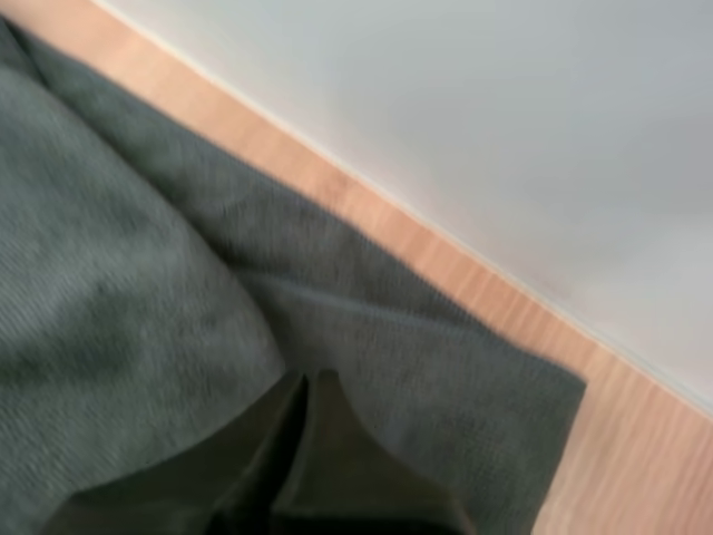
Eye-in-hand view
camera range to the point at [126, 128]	18.1cm.
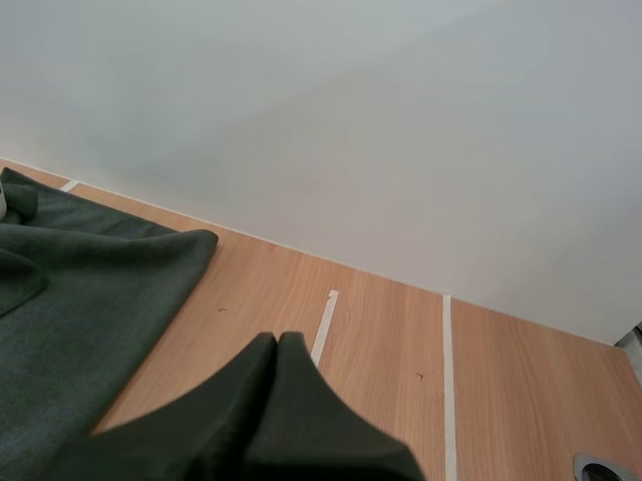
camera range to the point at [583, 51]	35.5cm.
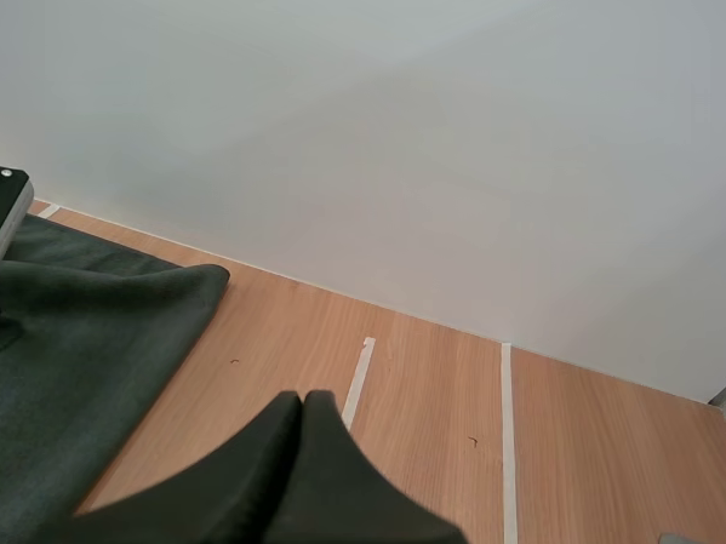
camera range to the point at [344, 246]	55.0cm.
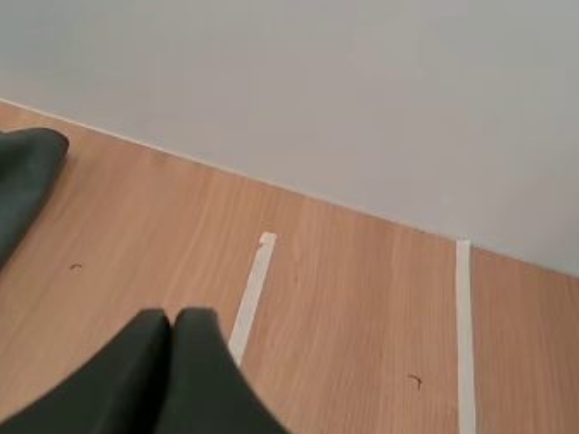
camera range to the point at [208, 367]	9.5cm.
